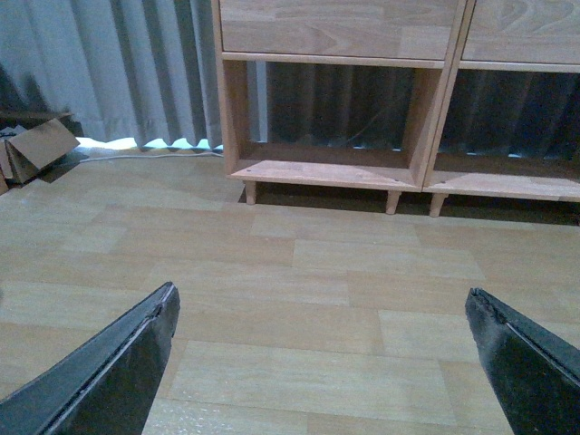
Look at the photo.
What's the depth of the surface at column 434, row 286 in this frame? 877 millimeters
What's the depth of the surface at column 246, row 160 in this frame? 1228 millimeters
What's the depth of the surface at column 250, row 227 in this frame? 1067 millimeters
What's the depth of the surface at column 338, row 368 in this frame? 692 millimeters
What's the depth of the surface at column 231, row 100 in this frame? 1084 millimeters
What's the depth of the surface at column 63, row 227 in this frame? 1047 millimeters
